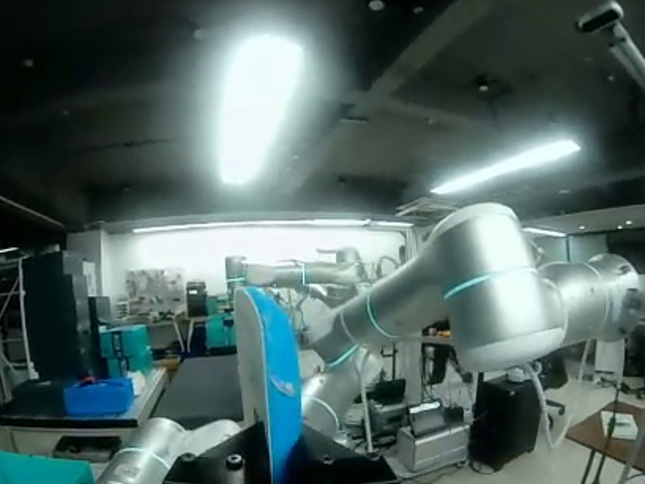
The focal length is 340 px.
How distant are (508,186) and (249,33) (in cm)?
392.9

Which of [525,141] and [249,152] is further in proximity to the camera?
[525,141]

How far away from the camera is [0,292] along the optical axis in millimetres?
2352

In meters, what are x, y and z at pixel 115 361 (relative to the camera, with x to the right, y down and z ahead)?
(-1.132, 0.627, 1.487)

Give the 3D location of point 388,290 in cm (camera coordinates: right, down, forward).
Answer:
(8.4, 5.9, 41.0)

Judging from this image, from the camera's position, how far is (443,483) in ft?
4.70

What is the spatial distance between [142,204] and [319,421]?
4.11m

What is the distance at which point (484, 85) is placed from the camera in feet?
7.99

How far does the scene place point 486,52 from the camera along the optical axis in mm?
2019

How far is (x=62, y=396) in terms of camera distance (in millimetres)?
1112

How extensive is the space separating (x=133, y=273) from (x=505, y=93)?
14.771ft

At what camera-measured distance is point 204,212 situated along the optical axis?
400.7 centimetres

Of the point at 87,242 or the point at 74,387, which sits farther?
the point at 87,242

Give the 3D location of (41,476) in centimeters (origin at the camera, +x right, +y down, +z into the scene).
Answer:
(-55.9, 44.8, 35.5)

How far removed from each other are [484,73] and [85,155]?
3656 millimetres

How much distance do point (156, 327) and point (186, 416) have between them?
2.72 metres

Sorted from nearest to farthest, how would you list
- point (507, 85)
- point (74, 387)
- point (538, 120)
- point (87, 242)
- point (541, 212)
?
point (74, 387) → point (507, 85) → point (538, 120) → point (87, 242) → point (541, 212)

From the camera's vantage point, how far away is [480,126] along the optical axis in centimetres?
309.7

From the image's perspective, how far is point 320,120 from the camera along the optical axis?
2920 millimetres

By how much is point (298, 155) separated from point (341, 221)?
1.28m

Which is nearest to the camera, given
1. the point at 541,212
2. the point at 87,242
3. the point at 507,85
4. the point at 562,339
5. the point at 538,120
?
the point at 562,339

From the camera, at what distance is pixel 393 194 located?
4.76 meters

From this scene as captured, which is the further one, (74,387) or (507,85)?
(507,85)
